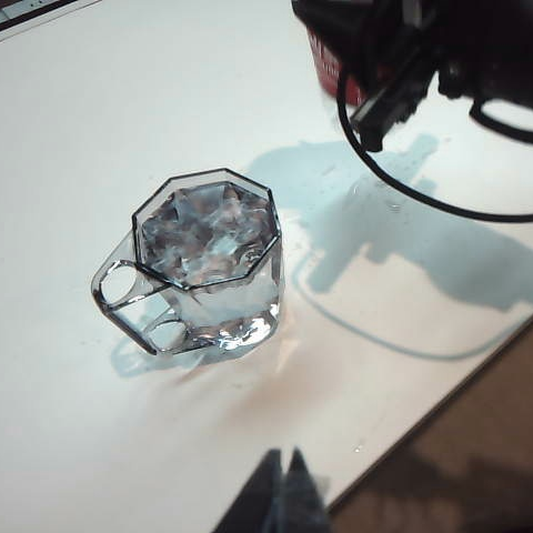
- depth reading for the grey faceted mug: 27.5 cm
- the grey faceted mug width, estimated: 9.6 cm
